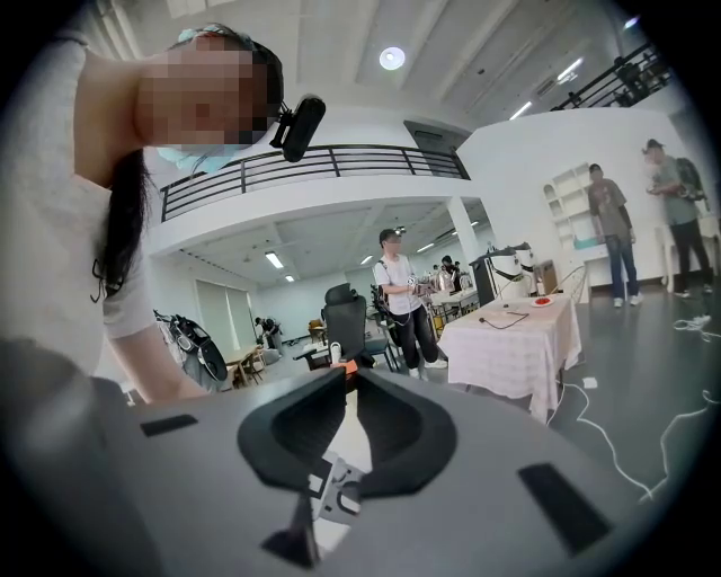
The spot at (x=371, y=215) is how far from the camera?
~317.1 centimeters
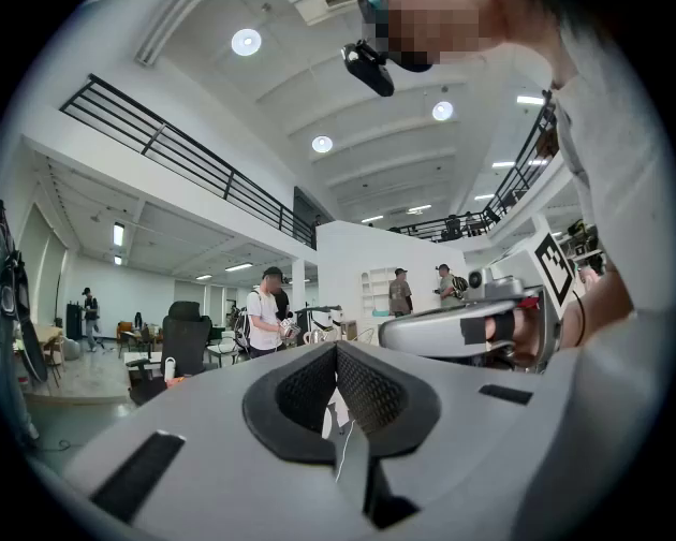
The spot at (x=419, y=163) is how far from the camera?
~491.9 centimeters
